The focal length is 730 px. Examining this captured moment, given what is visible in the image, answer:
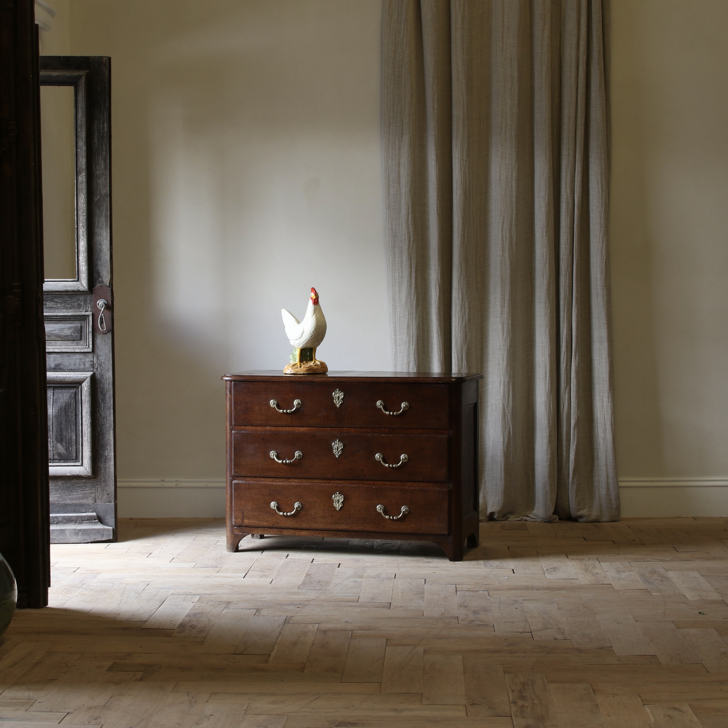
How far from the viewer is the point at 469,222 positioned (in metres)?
3.37

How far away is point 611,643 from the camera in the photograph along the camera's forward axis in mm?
1980

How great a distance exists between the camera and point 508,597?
2.37m

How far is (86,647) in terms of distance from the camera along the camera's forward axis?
198 cm

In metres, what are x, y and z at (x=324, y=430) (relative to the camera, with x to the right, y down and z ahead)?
(-0.16, 0.26, 2.85)

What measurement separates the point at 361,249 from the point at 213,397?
40.1 inches

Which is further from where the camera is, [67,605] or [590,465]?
[590,465]

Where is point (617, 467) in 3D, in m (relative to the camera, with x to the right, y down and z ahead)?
(1.18, 0.48, 3.40)

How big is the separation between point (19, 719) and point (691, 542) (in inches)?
100

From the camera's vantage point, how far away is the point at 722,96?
3.38m

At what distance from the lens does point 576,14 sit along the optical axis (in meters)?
3.28

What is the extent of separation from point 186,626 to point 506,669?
3.03 ft

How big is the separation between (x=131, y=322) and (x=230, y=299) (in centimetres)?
50

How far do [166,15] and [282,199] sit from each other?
3.43 feet

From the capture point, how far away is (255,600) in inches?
92.7

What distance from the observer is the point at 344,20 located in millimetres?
3467

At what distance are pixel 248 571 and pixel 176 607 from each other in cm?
43

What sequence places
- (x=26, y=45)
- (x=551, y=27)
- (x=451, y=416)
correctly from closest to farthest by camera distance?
1. (x=26, y=45)
2. (x=451, y=416)
3. (x=551, y=27)

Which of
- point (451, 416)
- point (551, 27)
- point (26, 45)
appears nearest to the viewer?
point (26, 45)

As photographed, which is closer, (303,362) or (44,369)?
(44,369)

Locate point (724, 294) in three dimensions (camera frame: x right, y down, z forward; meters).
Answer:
(1.69, -0.33, 3.42)

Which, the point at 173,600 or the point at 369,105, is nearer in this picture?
the point at 173,600

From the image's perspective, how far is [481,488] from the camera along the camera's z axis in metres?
3.42
